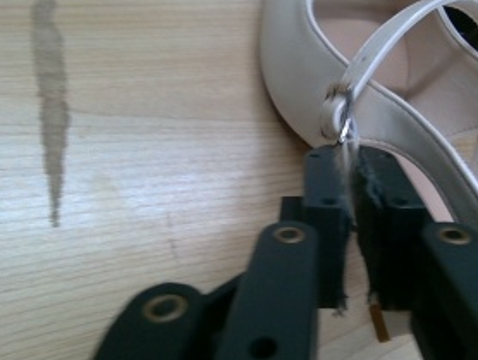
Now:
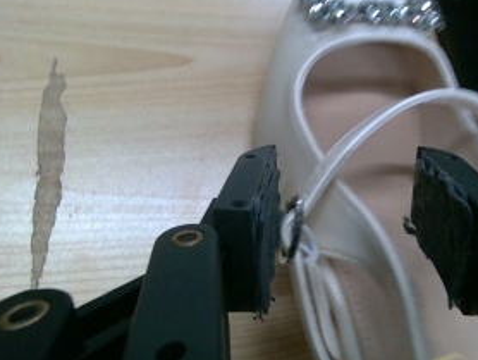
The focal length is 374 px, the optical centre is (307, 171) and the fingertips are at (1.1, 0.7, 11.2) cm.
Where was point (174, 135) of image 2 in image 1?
[176, 58]
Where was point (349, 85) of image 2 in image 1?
[344, 9]
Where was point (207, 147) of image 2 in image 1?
[210, 70]
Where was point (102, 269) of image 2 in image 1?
[121, 188]
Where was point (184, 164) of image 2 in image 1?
[190, 86]
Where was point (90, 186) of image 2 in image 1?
[98, 108]
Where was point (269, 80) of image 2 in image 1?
[270, 2]
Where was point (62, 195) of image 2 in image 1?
[70, 116]
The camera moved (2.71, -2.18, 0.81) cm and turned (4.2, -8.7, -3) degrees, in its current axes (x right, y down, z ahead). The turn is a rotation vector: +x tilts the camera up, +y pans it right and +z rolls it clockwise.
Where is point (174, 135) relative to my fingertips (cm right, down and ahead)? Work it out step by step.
In image 1: (176, 58)
Lens distortion: small
Without the rotation = (176, 58) rotated by (-4.2, 8.7, 3) degrees = (244, 86)
Shift in x = 244 - 174 = 70 px
Pixels from centre = 244 - 307 = -63 px
Depth = (focal length · move right - pixels from centre · move ahead) / shift = (374 · 2.71 - (-63) · 0.81) / 70 = (1013.54 - (-51.03)) / 70 = 1064.57 / 70 = 15.2 cm
Right of the camera = (x - centre x) · depth / focal length = (174 - 307) · 15.2 / 374 = -5.4 cm
Down from the camera = (y - centre y) · depth / focal length = (135 - 171) · 15.2 / 374 = -1.5 cm
From the fingertips = (right, down, depth) - fingertips = (-5.4, -1.5, 15.2) - (1.1, 0.7, 11.2) = (-6.5, -2.2, 4.0) cm
Would the fingertips close on that exact spot? no
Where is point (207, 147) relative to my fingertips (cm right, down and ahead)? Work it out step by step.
In image 1: (210, 70)
Lens distortion: small
Without the rotation = (210, 70) rotated by (-4.2, 8.7, 3) degrees = (274, 98)
Shift in x = 274 - 207 = 67 px
Pixels from centre = 274 - 307 = -33 px
Depth = (focal length · move right - pixels from centre · move ahead) / shift = (374 · 2.71 - (-33) · 0.81) / 67 = (1013.54 - (-26.73)) / 67 = 1040.27 / 67 = 15.5 cm
Right of the camera = (x - centre x) · depth / focal length = (207 - 307) · 15.5 / 374 = -4.1 cm
Down from the camera = (y - centre y) · depth / focal length = (147 - 171) · 15.5 / 374 = -1.0 cm
From the fingertips = (right, down, depth) - fingertips = (-4.1, -1.0, 15.5) - (1.1, 0.7, 11.2) = (-5.2, -1.7, 4.3) cm
Would the fingertips close on that exact spot? no
